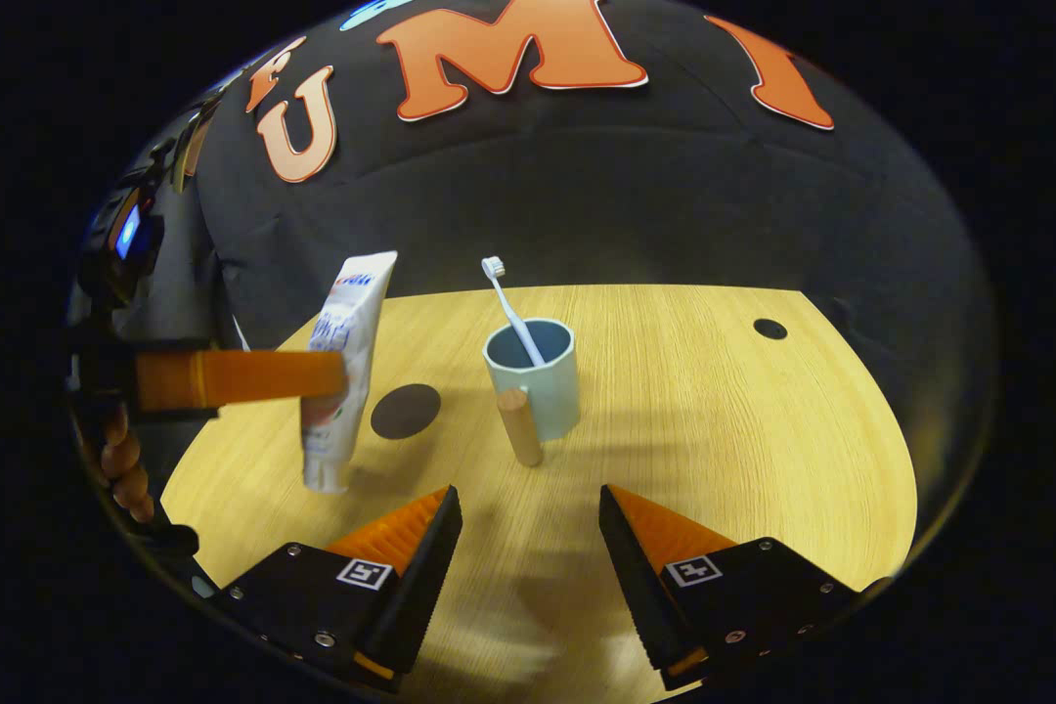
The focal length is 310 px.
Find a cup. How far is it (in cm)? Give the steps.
Position in the image: (549, 382)
Edge pixels: (493, 383), (576, 376)
Size in the image = √((576 - 493)² + (383 - 376)²) = 83 px
Physical size ≈ 6.6 cm
Depth = focal length · physical size / size in the image = 310 · 6.6 / 83 = 24.7 cm
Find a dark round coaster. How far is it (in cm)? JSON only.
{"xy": [406, 412], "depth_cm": 35.9}
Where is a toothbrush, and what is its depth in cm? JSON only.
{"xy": [493, 265], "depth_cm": 26.4}
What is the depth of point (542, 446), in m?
0.283
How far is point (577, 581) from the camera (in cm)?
17.3
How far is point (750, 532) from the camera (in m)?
0.161
